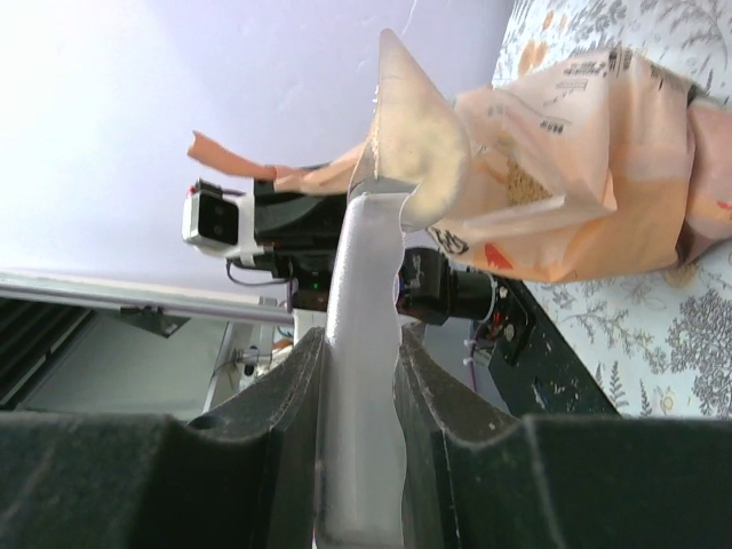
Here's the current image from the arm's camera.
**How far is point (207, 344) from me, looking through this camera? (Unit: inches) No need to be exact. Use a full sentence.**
The distance between the lens and point (207, 344) is 143 in.

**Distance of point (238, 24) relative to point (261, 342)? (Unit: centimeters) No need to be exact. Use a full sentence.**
From point (261, 342) to point (238, 24) it is 66 cm.

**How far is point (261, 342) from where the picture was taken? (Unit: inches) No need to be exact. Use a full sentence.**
The estimated depth of point (261, 342) from the camera is 42 in.

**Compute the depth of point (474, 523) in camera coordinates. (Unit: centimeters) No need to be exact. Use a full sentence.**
Point (474, 523) has a depth from the camera of 5 cm.

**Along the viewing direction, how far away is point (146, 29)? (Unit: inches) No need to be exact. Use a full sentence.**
Point (146, 29) has a depth from the camera of 27 in.

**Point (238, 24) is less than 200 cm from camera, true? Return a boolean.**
true

